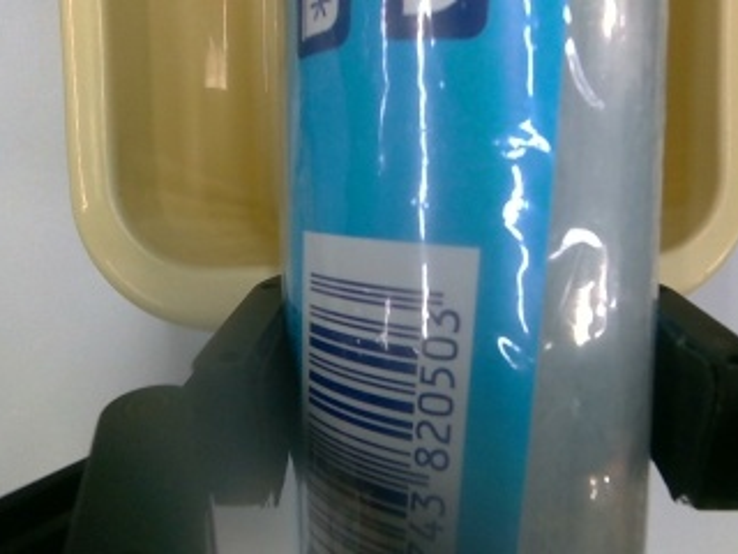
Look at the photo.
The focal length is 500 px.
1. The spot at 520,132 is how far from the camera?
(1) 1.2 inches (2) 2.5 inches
2
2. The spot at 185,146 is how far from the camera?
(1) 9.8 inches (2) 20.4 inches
1
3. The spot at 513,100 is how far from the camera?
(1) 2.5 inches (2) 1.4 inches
1
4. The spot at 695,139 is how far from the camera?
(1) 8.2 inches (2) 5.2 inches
2
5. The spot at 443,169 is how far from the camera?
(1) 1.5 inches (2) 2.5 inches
2
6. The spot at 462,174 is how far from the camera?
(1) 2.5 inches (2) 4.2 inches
1
